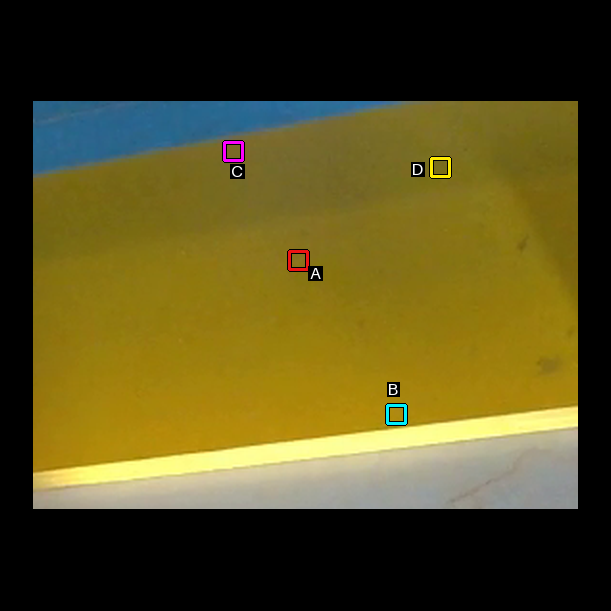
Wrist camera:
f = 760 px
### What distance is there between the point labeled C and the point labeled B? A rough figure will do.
Roughly 15 centimetres

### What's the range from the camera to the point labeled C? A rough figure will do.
Roughly 34 centimetres

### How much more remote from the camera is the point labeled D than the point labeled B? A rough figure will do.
Roughly 7 centimetres

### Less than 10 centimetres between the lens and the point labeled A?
No

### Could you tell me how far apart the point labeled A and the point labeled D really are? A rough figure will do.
Roughly 7 centimetres

